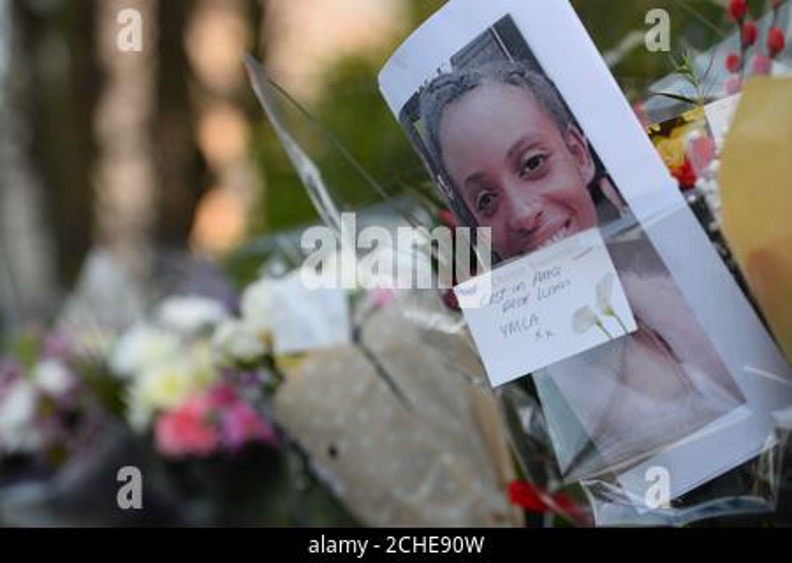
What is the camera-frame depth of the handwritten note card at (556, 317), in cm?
82.5
